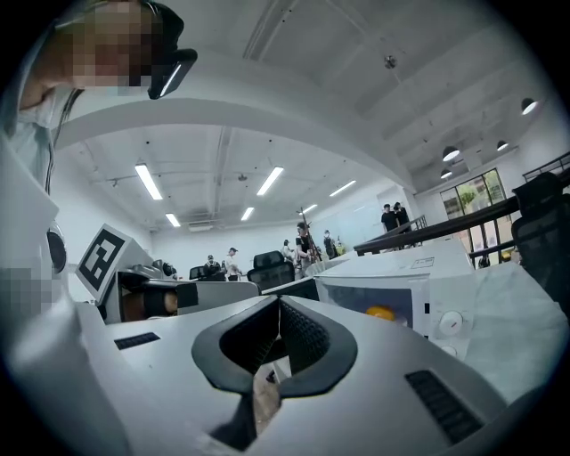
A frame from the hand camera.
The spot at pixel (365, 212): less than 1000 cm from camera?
yes
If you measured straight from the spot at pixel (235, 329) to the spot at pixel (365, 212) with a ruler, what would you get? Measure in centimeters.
about 534.9 cm
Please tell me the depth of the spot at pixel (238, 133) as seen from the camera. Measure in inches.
about 90.3 in
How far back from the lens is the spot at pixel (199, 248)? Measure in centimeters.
about 475.8 cm
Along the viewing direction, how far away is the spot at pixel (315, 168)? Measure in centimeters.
about 405.5 cm
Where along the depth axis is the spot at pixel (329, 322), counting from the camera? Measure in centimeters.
about 6.5 cm
